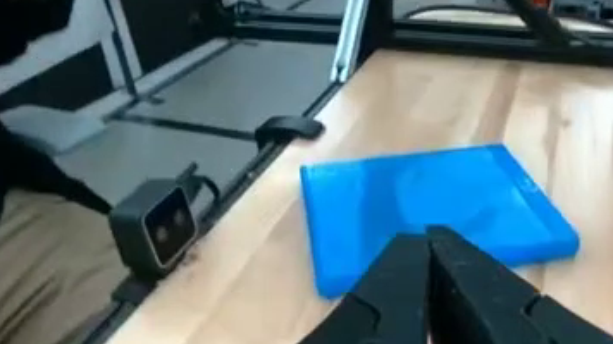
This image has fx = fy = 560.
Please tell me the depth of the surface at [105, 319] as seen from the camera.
Approximately 34.9 centimeters.

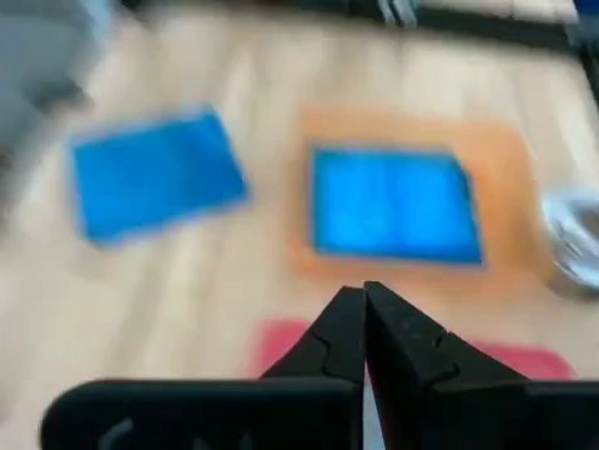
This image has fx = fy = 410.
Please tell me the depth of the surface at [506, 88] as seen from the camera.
Approximately 56.2 centimeters.

